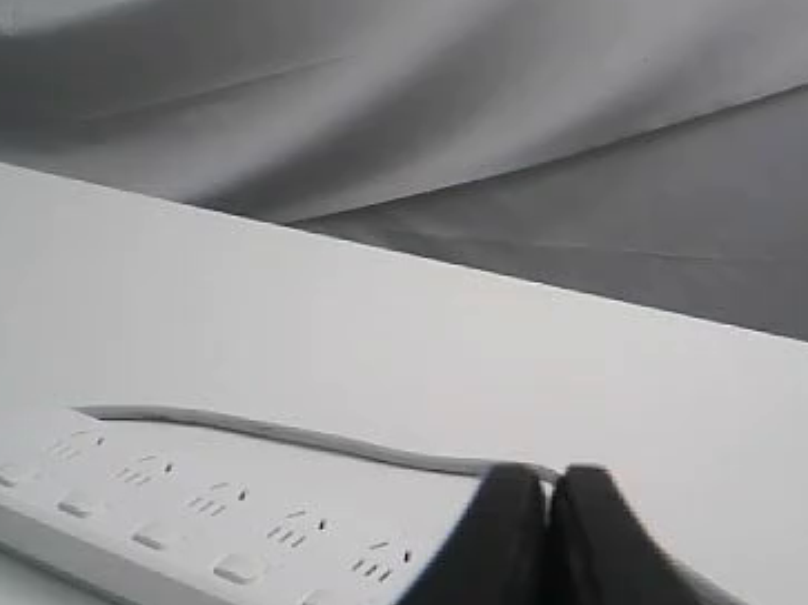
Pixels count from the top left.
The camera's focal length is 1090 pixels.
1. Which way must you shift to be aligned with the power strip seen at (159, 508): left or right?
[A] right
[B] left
[B] left
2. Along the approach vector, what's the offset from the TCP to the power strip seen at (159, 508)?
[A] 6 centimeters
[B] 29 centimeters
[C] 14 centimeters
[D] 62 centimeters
[B] 29 centimeters
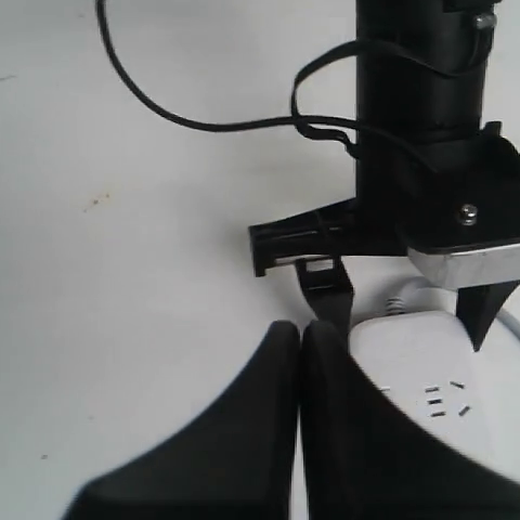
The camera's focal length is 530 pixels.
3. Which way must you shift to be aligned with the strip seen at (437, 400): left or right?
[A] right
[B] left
[A] right
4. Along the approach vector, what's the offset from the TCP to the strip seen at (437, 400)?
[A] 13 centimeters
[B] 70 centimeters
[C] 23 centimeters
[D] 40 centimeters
[A] 13 centimeters
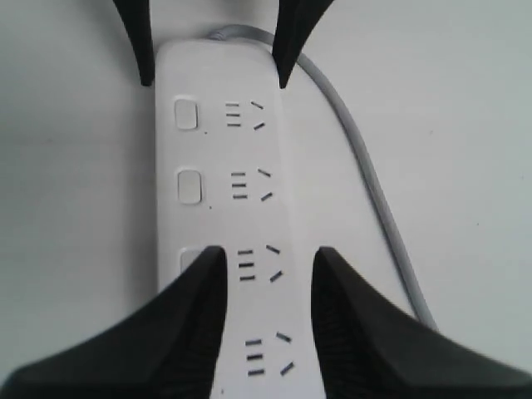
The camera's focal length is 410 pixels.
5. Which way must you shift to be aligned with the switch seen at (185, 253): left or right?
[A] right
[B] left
[B] left
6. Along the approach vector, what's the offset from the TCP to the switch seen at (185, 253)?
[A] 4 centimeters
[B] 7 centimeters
[B] 7 centimeters
